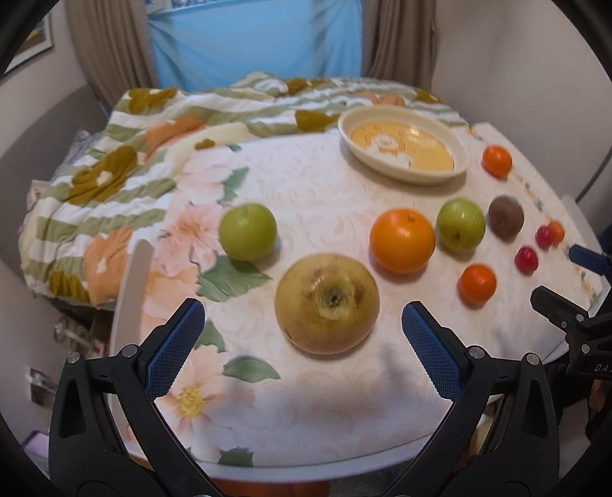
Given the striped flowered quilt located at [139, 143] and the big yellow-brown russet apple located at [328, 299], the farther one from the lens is the striped flowered quilt.
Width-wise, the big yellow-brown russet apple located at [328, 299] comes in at 67 millimetres.
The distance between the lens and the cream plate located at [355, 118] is 340 millimetres.
